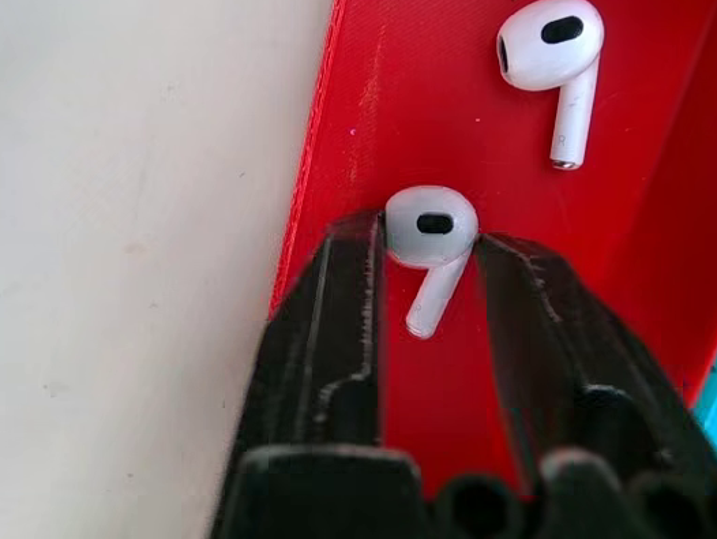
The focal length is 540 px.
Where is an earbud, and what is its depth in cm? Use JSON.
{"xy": [550, 44], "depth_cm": 9.3}
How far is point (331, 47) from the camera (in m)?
0.096
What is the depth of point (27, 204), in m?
0.097
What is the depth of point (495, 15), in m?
0.101
